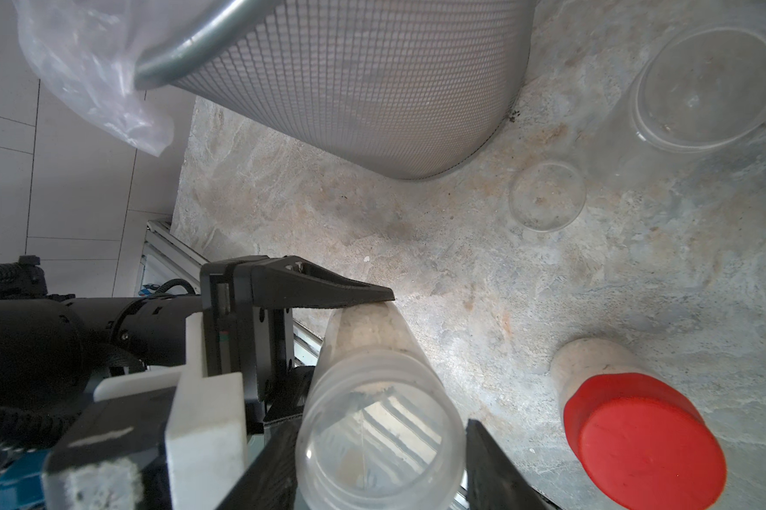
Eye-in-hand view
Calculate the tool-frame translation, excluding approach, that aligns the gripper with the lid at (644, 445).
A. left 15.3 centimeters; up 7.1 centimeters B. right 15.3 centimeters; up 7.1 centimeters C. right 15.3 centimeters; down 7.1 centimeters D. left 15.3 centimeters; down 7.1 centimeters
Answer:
C. right 15.3 centimeters; down 7.1 centimeters
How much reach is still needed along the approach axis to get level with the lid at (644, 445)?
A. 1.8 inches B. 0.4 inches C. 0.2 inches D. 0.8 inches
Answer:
A. 1.8 inches
